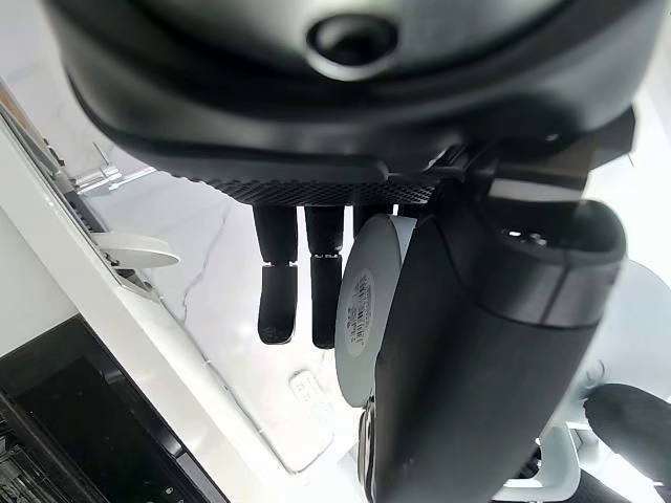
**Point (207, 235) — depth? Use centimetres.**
62.2 centimetres

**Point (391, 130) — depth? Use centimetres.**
5.4 centimetres

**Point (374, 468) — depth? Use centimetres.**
8.5 centimetres

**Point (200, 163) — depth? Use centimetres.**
6.3 centimetres

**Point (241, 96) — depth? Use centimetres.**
5.0 centimetres

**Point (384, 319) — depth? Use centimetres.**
9.6 centimetres

